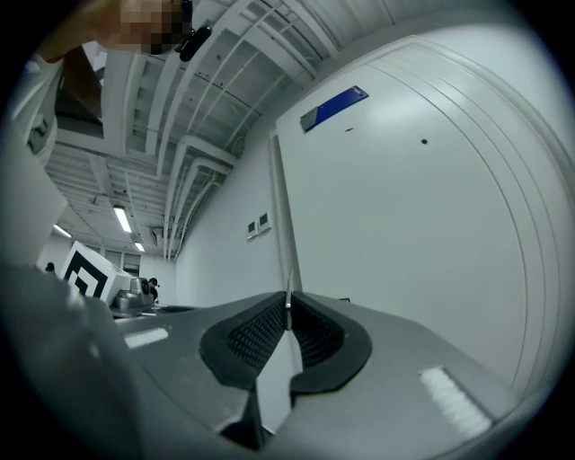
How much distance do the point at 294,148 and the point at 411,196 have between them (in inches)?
16.89

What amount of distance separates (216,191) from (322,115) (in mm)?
1370

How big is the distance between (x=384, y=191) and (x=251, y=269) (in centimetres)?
64.3

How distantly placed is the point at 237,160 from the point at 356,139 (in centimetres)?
105.5

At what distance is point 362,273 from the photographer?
0.278 m

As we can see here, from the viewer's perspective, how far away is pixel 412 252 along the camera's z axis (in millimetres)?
222

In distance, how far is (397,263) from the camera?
23.7 centimetres

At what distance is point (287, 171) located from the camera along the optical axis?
0.487 m

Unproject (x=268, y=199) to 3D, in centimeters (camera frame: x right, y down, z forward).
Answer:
(-11.5, -13.6, 65.3)

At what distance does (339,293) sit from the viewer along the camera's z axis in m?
0.298

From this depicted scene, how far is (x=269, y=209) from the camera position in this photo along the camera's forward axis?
0.630 m

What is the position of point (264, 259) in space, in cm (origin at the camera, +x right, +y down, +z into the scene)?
(-12.2, 14.3, 59.9)

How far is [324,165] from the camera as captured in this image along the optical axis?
0.393 meters

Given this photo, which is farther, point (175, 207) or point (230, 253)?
point (175, 207)

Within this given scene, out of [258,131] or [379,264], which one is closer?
[379,264]

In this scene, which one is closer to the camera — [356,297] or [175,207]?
[356,297]

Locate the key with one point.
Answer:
[287,308]

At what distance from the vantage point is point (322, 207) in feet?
1.216
